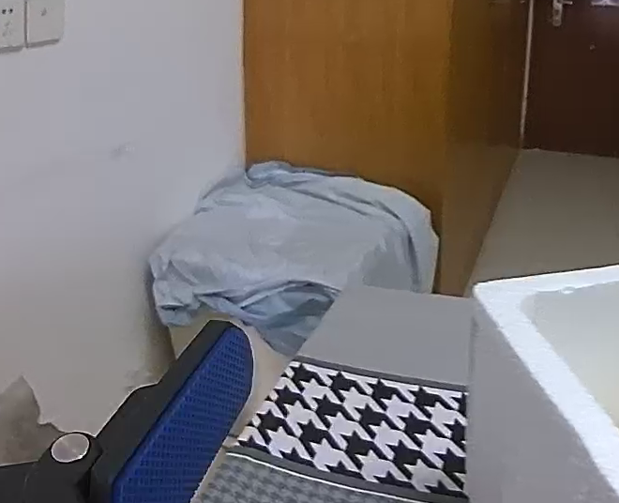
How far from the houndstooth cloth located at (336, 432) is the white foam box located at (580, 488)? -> 0.27 m.
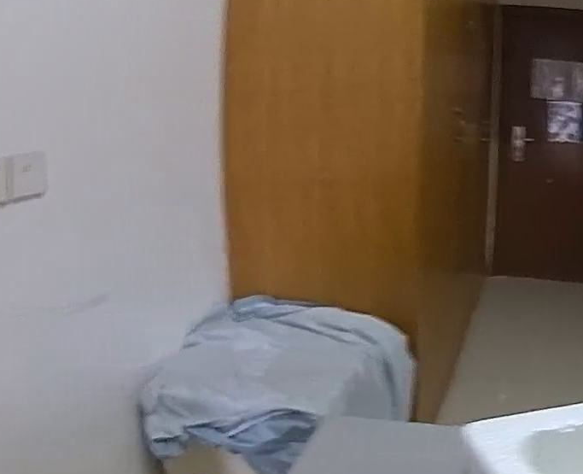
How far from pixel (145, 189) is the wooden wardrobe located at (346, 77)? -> 0.59 m.
